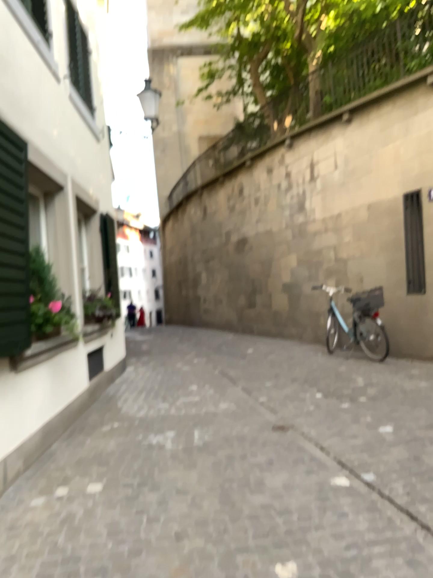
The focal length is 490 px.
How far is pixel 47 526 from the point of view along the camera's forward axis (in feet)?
8.52

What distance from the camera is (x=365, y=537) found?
94.2 inches

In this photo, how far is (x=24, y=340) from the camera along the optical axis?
3.19 m

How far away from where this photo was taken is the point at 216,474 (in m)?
3.14

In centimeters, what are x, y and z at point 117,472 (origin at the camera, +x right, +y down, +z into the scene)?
(-64, 123, 319)

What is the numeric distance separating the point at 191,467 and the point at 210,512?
0.63 metres

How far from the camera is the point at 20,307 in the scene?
3.14 m

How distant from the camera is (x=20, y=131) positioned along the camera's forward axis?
11.2ft

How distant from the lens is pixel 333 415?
410 centimetres

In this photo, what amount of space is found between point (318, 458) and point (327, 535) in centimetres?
103

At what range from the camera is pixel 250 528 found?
2.48 m

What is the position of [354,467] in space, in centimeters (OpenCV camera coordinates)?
(91, 121, 321)

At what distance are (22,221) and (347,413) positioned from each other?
2865 mm

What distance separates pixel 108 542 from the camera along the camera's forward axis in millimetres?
2385

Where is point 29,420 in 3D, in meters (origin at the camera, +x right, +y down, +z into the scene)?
(-1.32, 0.98, 3.47)

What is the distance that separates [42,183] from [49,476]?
2692mm
